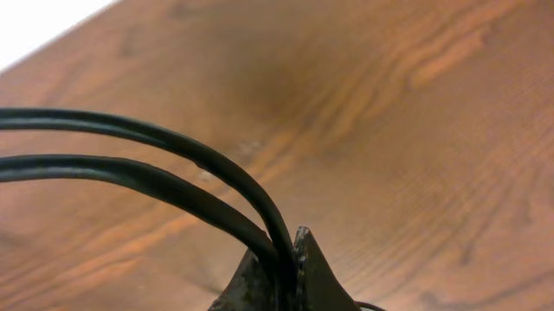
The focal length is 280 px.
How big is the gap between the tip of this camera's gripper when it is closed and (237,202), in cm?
23.1

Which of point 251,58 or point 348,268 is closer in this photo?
point 348,268

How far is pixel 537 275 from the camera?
0.270 meters

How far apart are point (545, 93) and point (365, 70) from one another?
0.195m

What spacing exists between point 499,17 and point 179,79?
15.83 inches

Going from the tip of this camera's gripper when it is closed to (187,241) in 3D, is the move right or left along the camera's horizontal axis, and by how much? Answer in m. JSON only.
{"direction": "left", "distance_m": 0.098}

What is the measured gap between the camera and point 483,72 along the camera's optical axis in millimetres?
321

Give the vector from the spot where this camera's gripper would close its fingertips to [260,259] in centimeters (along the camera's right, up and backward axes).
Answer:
(-0.4, 0.6, 1.8)

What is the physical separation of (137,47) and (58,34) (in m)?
0.132

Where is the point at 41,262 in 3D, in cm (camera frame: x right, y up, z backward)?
(-27.8, -12.9, -33.2)

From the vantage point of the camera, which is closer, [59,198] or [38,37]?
[59,198]

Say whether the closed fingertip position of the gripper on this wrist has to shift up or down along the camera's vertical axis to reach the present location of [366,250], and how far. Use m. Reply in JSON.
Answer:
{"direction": "down", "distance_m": 0.066}

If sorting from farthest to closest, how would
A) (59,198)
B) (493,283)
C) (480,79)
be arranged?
(59,198), (480,79), (493,283)

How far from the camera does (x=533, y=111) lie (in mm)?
305

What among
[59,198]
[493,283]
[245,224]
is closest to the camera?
[245,224]

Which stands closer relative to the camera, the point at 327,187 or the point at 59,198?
the point at 327,187

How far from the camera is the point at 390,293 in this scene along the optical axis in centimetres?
28.1

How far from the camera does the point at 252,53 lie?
364 millimetres

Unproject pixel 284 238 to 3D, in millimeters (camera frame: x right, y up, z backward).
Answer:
(3, -26, -86)

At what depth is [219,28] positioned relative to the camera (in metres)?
0.378

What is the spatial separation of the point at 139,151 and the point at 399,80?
328mm

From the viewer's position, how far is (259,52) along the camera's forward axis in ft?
1.189

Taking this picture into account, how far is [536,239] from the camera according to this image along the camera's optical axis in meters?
0.277

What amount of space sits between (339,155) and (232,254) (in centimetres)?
16.2

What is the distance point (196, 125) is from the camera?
348 mm

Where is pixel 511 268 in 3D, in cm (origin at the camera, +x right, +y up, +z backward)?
(23.3, -11.3, -27.4)

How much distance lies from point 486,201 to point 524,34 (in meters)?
0.205
